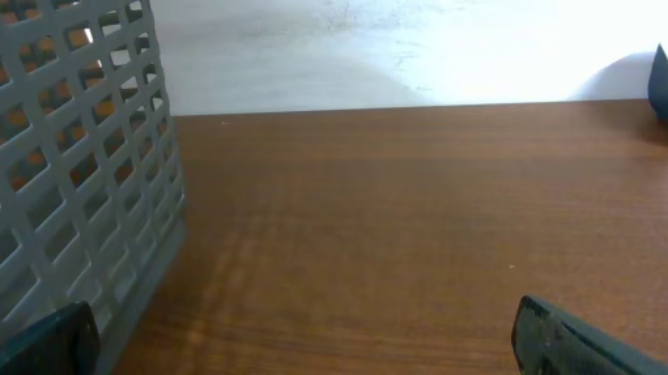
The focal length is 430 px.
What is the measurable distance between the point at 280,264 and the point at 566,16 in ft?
1.487

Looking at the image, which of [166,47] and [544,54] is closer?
[544,54]

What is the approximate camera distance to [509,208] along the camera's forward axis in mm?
399

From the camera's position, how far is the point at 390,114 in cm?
60.8

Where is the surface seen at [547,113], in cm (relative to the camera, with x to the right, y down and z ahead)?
(27.1, -9.6, 55.3)

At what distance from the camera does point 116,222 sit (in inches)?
10.88

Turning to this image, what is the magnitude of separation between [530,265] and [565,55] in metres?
0.339

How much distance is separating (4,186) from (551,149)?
48.9 cm

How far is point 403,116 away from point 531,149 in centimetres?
17.5

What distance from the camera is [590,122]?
1.703 ft

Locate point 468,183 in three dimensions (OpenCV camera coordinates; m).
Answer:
(0.136, -0.004, 0.439)

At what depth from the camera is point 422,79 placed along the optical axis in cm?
59.8

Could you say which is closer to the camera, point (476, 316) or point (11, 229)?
point (11, 229)

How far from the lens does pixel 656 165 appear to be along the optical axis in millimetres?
429

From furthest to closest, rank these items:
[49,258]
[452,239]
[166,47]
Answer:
1. [166,47]
2. [452,239]
3. [49,258]

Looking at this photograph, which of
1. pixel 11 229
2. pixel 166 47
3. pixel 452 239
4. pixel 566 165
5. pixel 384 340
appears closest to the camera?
pixel 11 229

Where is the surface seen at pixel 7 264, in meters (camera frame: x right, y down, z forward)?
(-0.149, 0.035, 0.185)

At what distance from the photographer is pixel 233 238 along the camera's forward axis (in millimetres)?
404

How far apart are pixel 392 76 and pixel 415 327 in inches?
15.66

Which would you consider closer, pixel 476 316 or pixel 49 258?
pixel 49 258

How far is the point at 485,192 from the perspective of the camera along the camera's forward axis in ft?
1.388

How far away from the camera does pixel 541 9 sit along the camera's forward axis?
52.1cm
